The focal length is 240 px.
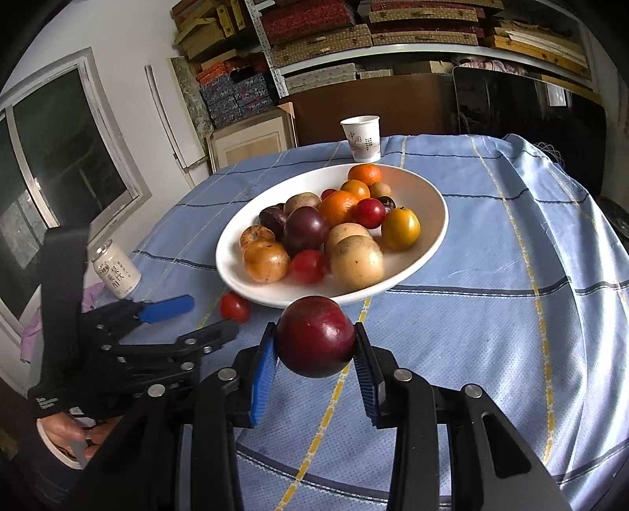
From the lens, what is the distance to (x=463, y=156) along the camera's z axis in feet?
1.198

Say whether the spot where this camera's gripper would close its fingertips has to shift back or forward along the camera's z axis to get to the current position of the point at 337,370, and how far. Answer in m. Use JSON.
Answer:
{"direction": "back", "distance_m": 0.022}

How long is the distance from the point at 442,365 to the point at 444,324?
0.034 metres

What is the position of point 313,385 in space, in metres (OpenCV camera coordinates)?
(-0.002, 0.085, 0.160)

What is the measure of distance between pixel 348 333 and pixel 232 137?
1553mm

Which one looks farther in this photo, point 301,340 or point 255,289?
point 255,289

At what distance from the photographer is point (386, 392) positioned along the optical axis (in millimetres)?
73

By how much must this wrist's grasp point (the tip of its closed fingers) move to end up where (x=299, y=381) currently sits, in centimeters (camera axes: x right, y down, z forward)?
(-1.3, 4.7, 3.6)

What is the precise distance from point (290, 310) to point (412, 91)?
1.251m

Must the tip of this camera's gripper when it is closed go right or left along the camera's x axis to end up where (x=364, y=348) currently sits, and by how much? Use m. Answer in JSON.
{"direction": "right", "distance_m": 0.019}

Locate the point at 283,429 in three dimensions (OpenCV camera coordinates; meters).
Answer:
(-0.023, 0.112, 0.140)

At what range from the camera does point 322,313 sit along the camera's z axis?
106 millimetres

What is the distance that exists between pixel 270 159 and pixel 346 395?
58.9 centimetres

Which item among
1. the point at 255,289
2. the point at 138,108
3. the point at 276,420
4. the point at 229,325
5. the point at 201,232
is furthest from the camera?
the point at 138,108

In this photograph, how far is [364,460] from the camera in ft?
0.370

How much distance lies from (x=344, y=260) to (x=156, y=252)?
0.399 metres

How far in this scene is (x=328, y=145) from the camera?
54.8 cm

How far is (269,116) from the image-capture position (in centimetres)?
116.5

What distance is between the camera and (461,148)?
0.388 metres

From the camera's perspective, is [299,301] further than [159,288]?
No

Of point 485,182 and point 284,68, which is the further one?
point 284,68

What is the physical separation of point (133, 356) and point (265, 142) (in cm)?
139.1

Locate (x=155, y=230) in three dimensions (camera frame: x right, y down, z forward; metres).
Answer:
(-0.361, -0.084, 0.455)

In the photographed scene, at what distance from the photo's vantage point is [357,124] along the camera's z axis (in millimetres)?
367

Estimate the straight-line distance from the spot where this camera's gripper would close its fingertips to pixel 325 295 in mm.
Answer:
77

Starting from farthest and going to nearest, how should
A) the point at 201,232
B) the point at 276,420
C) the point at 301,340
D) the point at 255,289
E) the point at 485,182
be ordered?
the point at 201,232 → the point at 485,182 → the point at 255,289 → the point at 276,420 → the point at 301,340

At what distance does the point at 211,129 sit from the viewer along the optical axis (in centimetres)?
141.9
